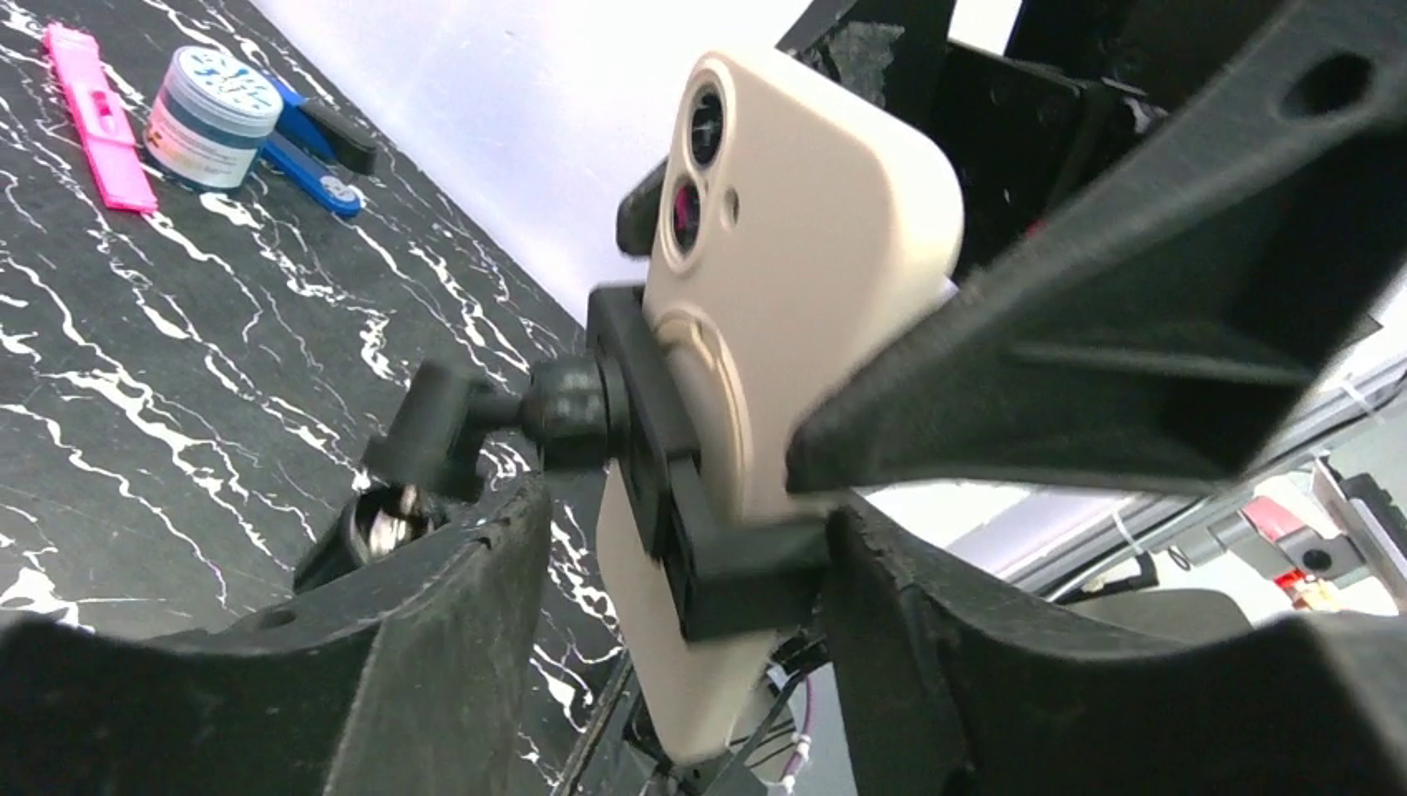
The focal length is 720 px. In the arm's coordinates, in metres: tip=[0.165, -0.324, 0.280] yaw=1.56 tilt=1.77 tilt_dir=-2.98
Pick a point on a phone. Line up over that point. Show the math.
Phone: pixel (808, 239)
Where the gripper would land: below the image
Gap right in the image ≈ -0.024 m
Gap up in the image ≈ -0.010 m, after correcting for the viewing angle (in raw pixels, the point is above the landing spot)
Image right, in the arm's axes = (cos(yaw), sin(yaw)) = (cos(1.56), sin(1.56)) = (0.011, 1.000)
Image up, in the arm's axes = (-sin(yaw), cos(yaw)) = (-1.000, 0.011)
Move = gap right × image right + gap up × image up = -0.024 × (0.011, 1.000) + (-0.010) × (-1.000, 0.011) = (0.010, -0.024) m
Goal = tip + move = (0.165, -0.324) + (0.010, -0.024) = (0.175, -0.348) m
Length of the move = √(0.010² + (-0.024)²) = 0.026 m
Lined up already (within 0.02 m)? 0.026 ≥ 0.02, so no
